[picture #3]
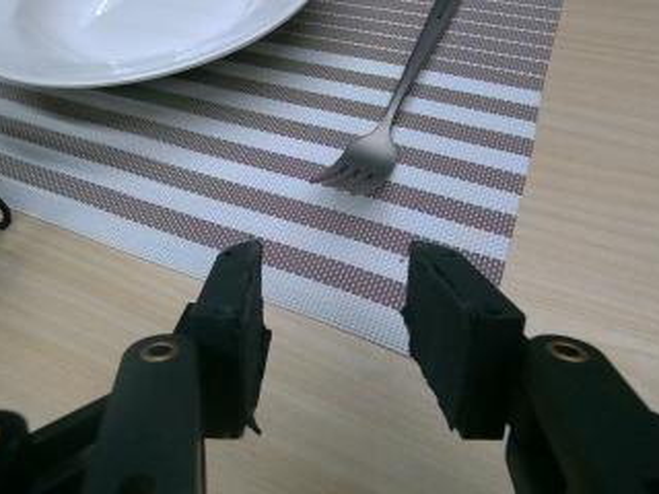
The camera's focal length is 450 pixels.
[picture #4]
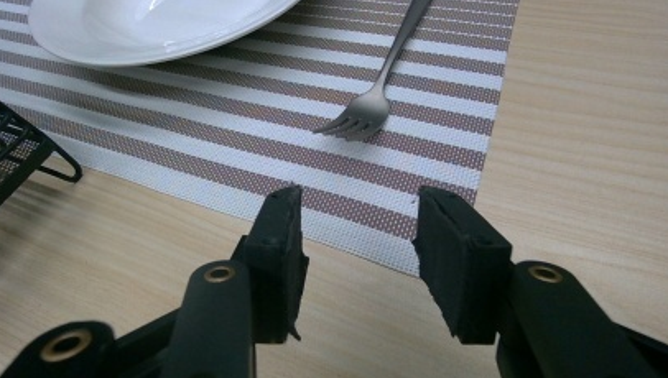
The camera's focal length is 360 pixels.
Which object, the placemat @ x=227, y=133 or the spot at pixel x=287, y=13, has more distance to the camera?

the spot at pixel x=287, y=13

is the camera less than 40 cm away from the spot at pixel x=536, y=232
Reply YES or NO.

YES

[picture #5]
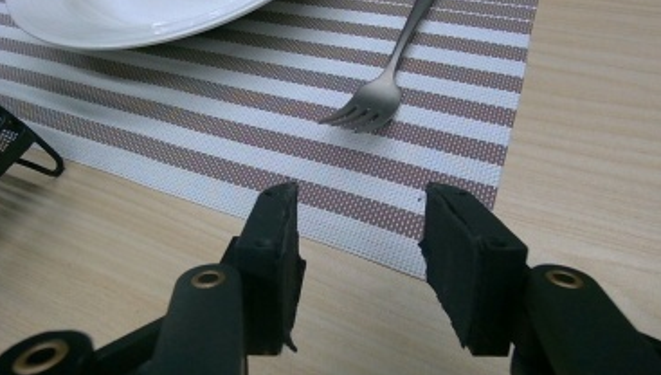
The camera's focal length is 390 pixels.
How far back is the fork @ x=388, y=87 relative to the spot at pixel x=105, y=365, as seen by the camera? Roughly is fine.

~14 cm

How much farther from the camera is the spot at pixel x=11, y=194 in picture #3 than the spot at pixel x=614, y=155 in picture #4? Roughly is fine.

3 cm

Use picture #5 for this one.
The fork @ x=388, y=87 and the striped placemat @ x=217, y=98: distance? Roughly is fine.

~9 cm

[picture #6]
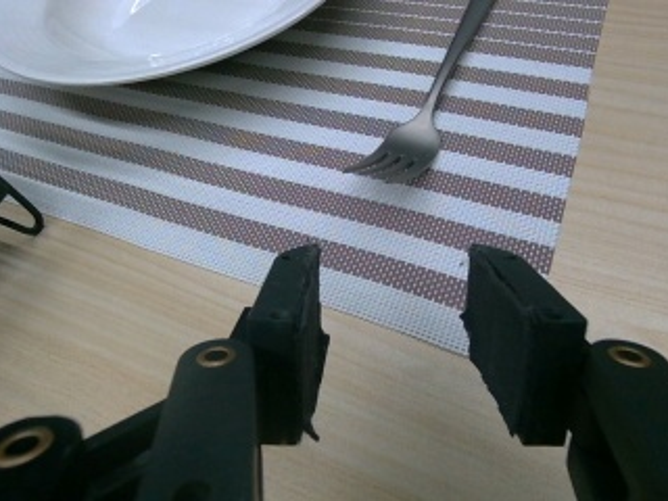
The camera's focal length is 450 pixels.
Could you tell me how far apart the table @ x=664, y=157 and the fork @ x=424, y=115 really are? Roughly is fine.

~10 cm

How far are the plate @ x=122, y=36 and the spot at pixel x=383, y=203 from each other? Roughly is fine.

~19 cm

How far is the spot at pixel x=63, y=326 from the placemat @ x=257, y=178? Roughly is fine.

~9 cm

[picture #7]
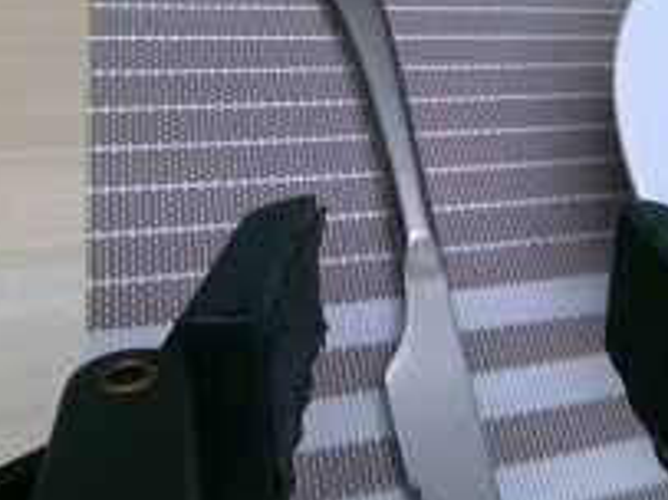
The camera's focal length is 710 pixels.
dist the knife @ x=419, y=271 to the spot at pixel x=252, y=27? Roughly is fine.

~9 cm

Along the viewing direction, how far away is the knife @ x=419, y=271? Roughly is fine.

~18 cm

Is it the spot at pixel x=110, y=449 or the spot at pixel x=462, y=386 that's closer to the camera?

the spot at pixel x=110, y=449

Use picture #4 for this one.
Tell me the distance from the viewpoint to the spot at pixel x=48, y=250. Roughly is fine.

~17 cm

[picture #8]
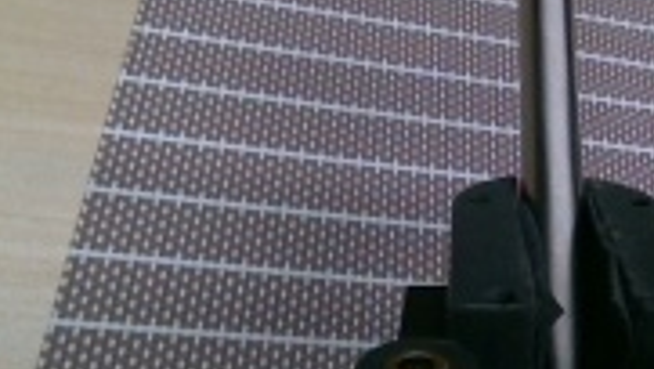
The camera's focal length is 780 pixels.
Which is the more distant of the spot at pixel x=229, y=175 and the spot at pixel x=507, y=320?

the spot at pixel x=229, y=175

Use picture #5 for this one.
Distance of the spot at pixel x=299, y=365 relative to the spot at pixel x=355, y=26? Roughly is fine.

~19 cm

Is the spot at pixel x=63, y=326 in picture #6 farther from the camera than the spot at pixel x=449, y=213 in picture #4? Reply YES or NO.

YES

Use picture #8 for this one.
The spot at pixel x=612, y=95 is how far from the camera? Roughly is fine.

~18 cm

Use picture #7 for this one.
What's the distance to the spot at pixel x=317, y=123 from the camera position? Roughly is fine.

~20 cm

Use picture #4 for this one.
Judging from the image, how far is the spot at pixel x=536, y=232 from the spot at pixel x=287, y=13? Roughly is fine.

~22 cm

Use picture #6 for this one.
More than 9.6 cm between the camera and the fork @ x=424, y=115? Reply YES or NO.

YES

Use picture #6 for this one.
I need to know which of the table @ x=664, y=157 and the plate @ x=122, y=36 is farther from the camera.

the plate

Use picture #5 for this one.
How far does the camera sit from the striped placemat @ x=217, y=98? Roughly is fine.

~21 cm

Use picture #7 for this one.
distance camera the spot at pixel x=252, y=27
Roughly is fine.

~22 cm

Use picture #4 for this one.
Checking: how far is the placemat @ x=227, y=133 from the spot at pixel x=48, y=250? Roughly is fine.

~11 cm

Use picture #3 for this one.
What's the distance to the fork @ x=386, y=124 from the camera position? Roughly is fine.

~21 cm

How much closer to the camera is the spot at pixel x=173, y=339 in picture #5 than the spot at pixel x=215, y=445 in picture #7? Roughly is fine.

3 cm

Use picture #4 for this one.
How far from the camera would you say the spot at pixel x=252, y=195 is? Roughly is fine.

~18 cm

